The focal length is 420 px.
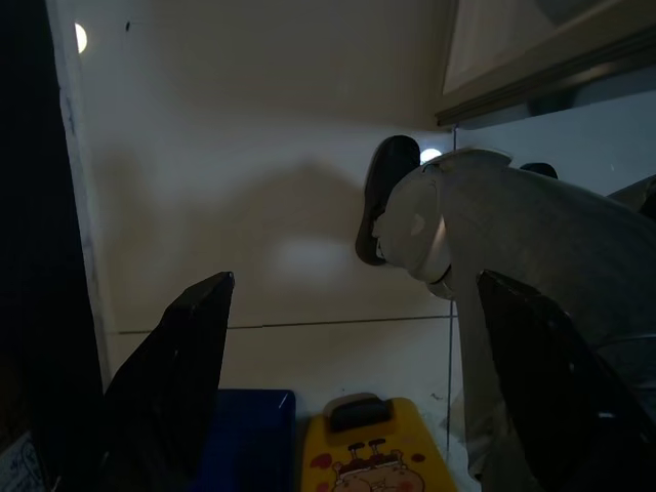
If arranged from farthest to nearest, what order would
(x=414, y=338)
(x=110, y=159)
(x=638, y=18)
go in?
(x=414, y=338), (x=110, y=159), (x=638, y=18)

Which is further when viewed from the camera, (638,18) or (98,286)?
(98,286)

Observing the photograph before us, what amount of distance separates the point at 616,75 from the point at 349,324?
496mm

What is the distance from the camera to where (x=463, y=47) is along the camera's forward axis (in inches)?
18.71

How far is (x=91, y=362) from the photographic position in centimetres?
63.2

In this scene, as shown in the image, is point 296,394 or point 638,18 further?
point 296,394

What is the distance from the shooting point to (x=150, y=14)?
52.5cm

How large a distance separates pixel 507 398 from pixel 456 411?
0.660 metres

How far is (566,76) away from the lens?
0.782 feet

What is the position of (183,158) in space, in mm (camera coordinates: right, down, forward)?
(-204, -119, 575)

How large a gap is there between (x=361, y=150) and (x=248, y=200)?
175 millimetres

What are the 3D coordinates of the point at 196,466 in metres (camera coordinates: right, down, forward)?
(-0.027, 0.044, 0.082)

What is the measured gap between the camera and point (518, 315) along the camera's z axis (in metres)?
0.092

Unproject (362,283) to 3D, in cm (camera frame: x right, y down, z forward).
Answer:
(4.6, 5.8, 63.2)

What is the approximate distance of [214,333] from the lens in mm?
96

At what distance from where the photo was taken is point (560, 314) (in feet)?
0.277

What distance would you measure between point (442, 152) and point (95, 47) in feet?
1.570

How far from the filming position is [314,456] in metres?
0.579

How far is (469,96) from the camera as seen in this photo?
0.378m

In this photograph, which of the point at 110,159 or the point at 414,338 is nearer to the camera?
the point at 110,159

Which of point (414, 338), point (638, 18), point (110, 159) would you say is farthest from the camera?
point (414, 338)

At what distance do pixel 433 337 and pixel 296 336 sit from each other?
0.214 m

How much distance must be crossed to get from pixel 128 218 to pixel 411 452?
502 millimetres
